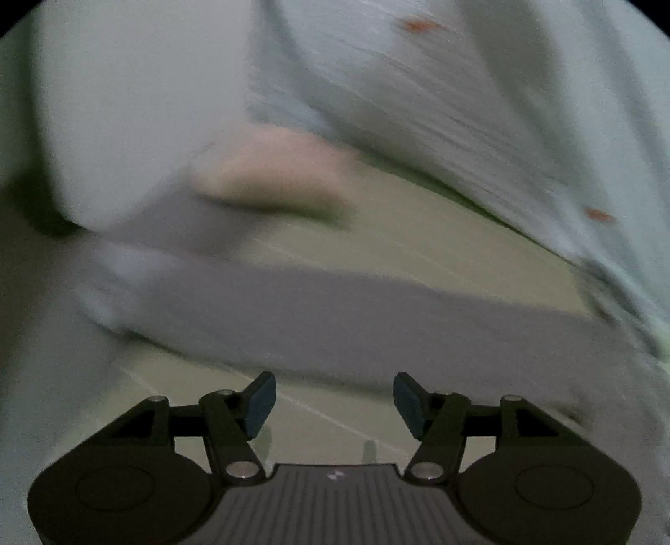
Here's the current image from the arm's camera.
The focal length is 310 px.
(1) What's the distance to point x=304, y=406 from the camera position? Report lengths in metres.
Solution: 0.197m
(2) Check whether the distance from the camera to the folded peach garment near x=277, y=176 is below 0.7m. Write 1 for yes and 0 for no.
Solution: 1
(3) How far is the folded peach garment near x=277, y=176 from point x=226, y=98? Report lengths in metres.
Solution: 0.204m
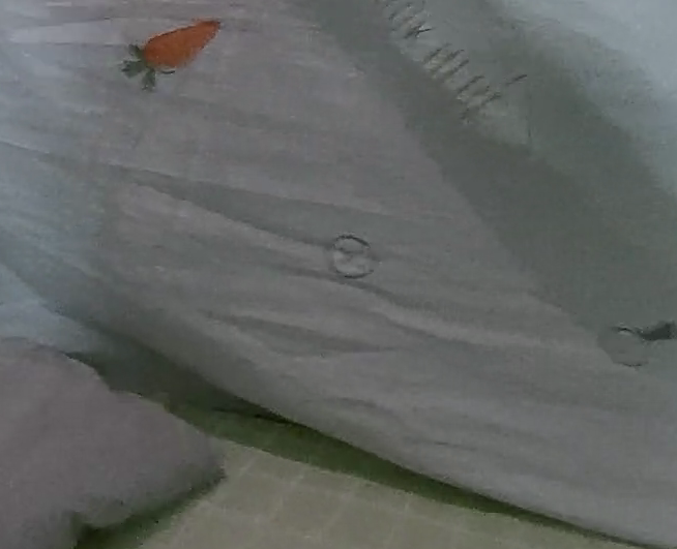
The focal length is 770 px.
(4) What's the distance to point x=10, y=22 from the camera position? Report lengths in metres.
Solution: 0.505m
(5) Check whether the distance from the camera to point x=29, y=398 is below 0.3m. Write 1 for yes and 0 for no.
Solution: 0
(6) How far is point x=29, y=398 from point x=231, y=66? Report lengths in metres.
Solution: 0.287m
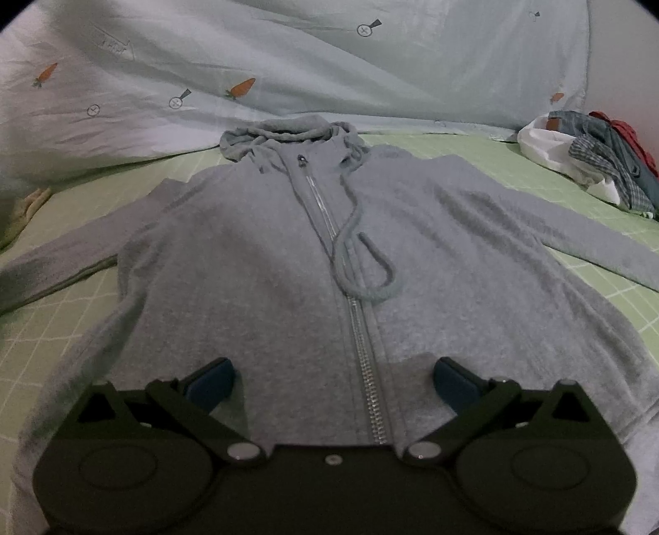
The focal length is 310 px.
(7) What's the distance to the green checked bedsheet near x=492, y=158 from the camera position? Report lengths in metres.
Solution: 0.493m
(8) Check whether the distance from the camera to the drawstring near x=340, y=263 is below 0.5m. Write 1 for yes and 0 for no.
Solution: 1
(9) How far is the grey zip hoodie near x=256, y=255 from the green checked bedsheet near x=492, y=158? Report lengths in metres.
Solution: 0.485m
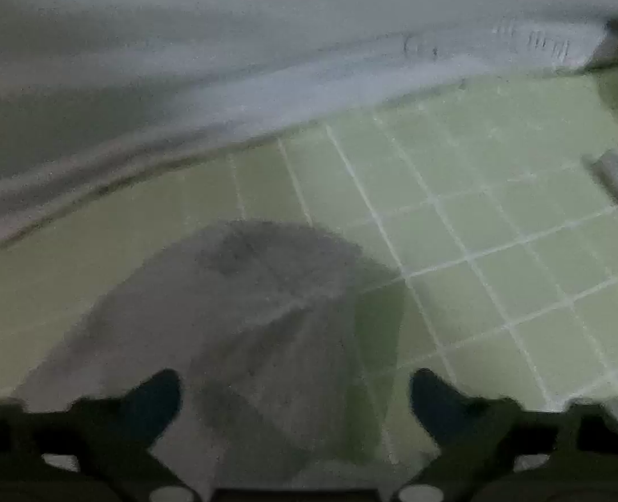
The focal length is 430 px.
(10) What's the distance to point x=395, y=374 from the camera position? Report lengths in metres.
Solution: 0.169m
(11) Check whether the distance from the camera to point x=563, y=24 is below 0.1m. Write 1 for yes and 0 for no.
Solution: 0
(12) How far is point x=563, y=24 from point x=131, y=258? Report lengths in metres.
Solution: 0.414m
